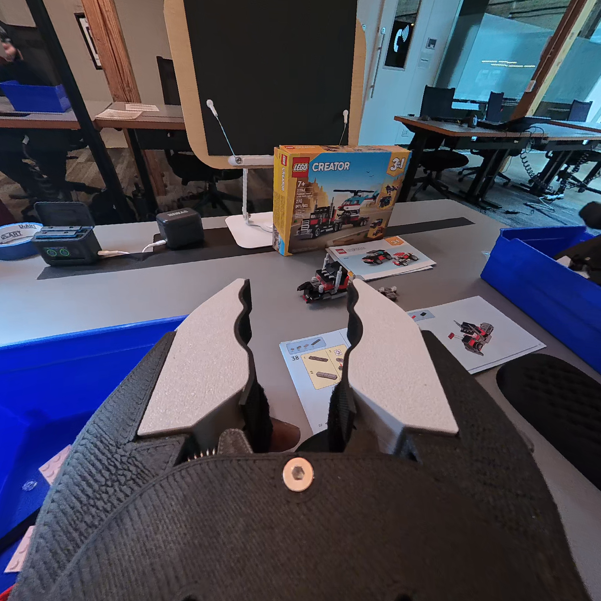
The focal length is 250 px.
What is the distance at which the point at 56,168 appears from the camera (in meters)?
1.568

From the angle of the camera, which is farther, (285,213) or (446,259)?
(446,259)

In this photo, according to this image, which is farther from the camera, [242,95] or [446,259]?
[446,259]

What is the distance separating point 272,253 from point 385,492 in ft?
1.666

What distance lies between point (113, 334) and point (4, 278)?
1.205 feet

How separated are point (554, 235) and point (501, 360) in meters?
0.335

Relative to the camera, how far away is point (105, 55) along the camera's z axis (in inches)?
69.40

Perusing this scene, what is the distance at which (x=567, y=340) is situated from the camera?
0.389 m

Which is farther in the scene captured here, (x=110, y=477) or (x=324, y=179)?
(x=324, y=179)

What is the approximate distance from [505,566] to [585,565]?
0.318m

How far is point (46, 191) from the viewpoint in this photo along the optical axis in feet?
5.461

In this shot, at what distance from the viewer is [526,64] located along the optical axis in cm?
412.2

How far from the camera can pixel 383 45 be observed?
3.974 meters

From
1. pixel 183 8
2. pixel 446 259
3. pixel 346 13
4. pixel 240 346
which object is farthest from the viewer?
pixel 446 259

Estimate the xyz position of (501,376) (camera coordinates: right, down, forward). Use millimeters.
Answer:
(264, 101, 333)

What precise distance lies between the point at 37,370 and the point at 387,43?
5.779 metres

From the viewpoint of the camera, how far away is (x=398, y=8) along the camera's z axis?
12.332 ft

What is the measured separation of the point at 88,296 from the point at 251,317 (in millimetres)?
255

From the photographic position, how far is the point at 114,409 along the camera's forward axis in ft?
0.215

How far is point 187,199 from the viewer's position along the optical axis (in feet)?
7.066

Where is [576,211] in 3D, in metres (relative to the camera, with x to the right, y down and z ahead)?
(3.325, -1.071, 3.064)

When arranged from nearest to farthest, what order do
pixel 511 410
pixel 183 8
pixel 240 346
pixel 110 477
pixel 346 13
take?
pixel 110 477
pixel 240 346
pixel 511 410
pixel 183 8
pixel 346 13

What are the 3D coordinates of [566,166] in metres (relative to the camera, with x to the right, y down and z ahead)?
(3.634, -1.829, 3.464)
